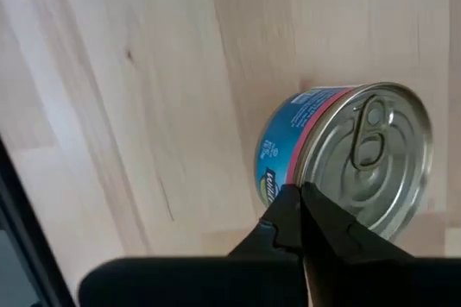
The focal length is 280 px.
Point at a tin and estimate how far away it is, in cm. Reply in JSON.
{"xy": [347, 137], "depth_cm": 11.7}
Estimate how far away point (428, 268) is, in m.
0.035
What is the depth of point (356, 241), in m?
0.064
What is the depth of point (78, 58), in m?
0.191
